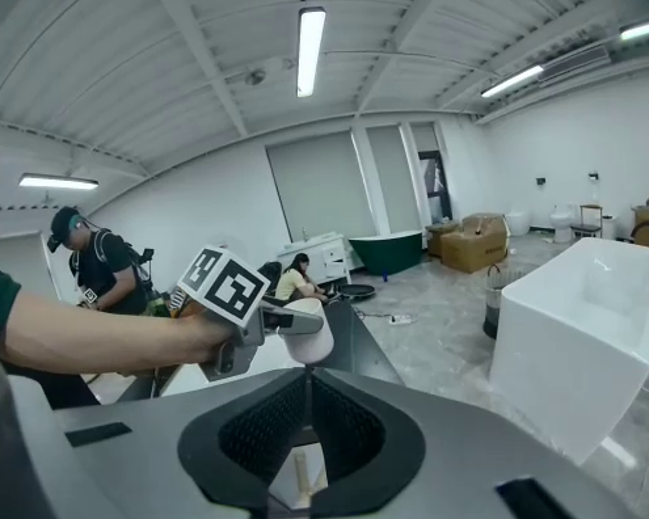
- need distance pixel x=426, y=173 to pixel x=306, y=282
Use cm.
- approx. 349.0 centimetres
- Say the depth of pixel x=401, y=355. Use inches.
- approx. 53.5 inches
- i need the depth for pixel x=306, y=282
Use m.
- approx. 2.445 metres
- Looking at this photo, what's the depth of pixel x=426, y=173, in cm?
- approx. 383.3 centimetres
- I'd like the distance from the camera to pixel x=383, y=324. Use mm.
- approx. 1826 millimetres
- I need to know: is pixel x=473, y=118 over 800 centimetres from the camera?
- nope
